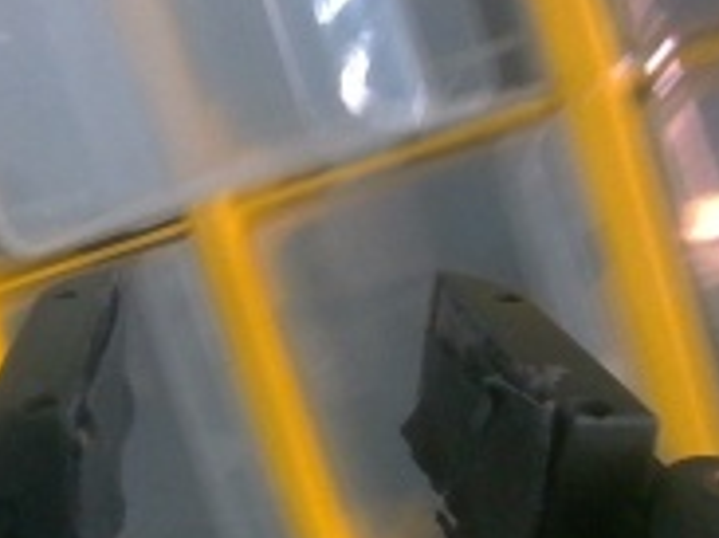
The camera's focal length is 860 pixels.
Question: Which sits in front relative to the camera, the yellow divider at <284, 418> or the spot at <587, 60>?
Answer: The spot at <587, 60>

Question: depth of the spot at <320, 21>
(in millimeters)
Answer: ~210 mm

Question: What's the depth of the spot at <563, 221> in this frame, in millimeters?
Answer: ~194 mm

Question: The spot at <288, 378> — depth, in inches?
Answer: ~9.0 in

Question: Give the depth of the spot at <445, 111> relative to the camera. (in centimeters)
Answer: ~20.5 cm

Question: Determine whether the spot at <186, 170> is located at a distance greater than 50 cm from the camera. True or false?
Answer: False

